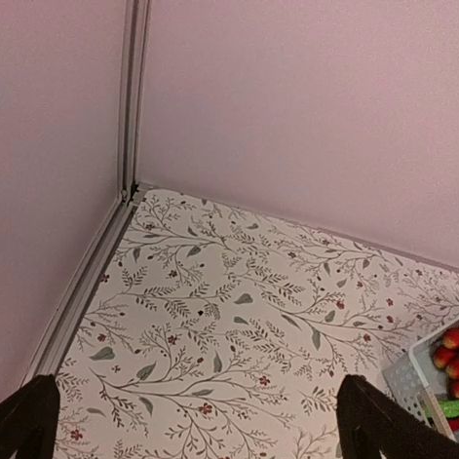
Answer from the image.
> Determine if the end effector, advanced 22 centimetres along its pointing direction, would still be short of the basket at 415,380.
No
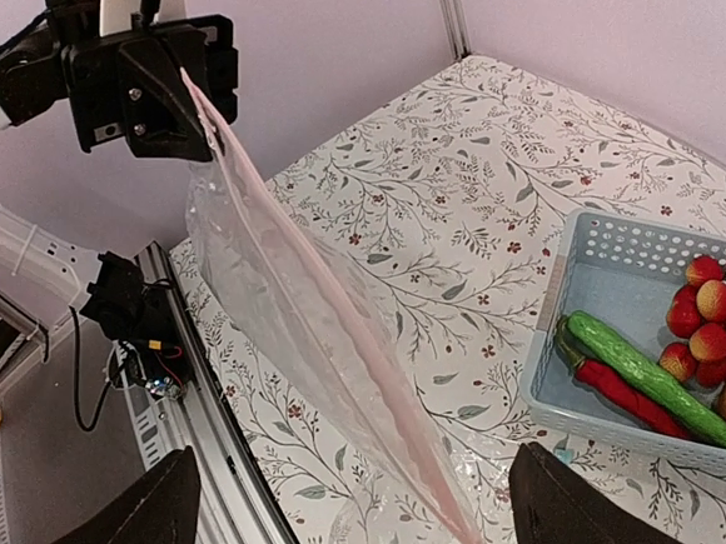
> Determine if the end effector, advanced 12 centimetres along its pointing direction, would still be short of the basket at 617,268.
Yes
